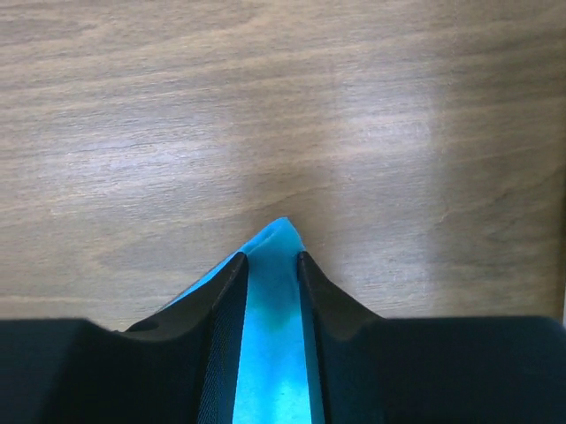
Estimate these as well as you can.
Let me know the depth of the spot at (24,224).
0.15 m
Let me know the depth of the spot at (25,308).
0.16 m
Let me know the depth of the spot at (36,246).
0.15 m
